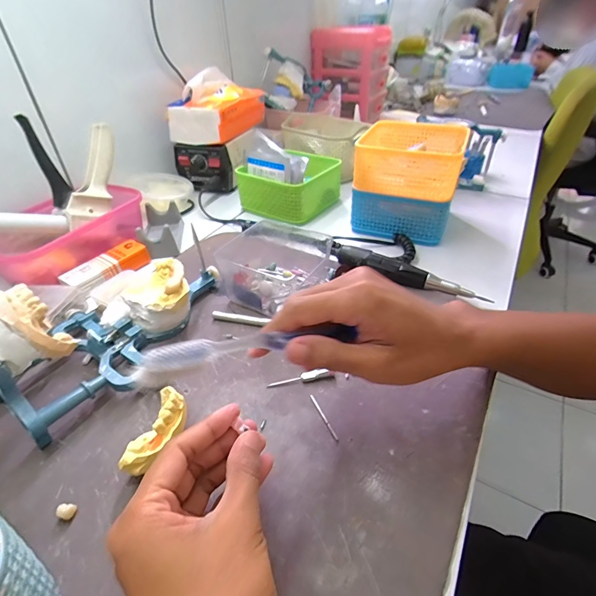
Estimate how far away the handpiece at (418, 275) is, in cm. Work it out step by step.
Endpoints: (330, 249), (493, 301)
True size ≈ 19.6 cm
Size in the image = √((493 - 330)² + (301 - 249)²) = 171 px
Focal length ≈ 360 px
Depth = focal length · true size / size in the image = 360 · 19.6 / 171 = 41.3 cm
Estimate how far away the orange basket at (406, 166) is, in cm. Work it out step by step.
Endpoints: (353, 160), (463, 160)
True size ≈ 15.2 cm
Size in the image = 463 - 353 = 110 px
Depth = focal length · true size / size in the image = 360 · 15.2 / 110 = 49.7 cm
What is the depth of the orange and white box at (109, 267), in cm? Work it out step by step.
Endpoints: (63, 284), (143, 244)
True size ≈ 11.1 cm
Size in the image = √((143 - 63)² + (284 - 244)²) = 89 px
Depth = focal length · true size / size in the image = 360 · 11.1 / 89 = 44.9 cm
